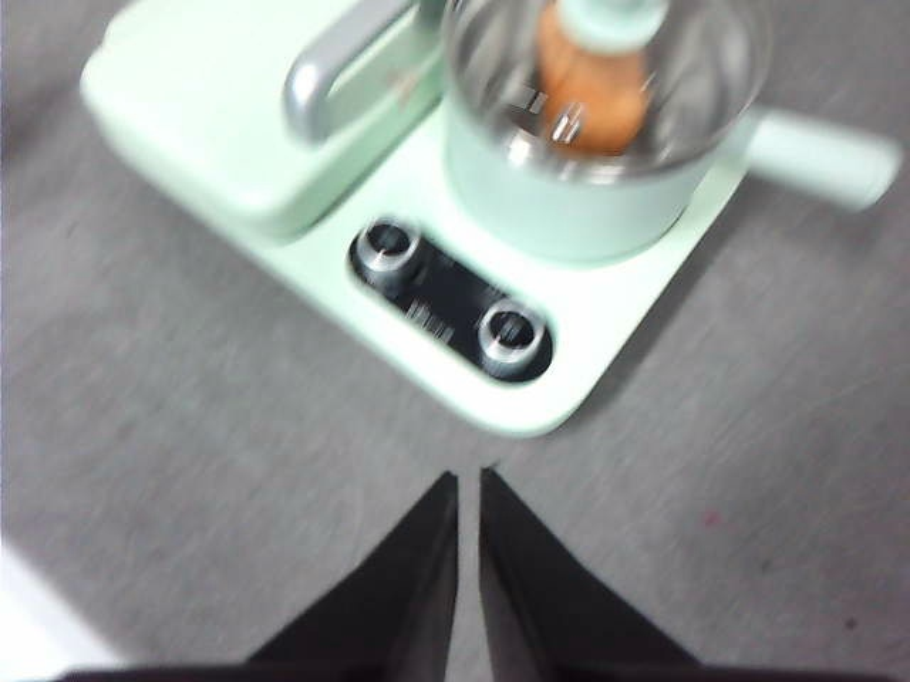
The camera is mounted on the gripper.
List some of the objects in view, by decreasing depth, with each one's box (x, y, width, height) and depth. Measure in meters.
1. mint green toy stove: [82, 0, 663, 436]; 0.355 m
2. mint green toy pot: [445, 0, 456, 266]; 0.340 m
3. orange toy food: [537, 3, 111, 152]; 0.312 m

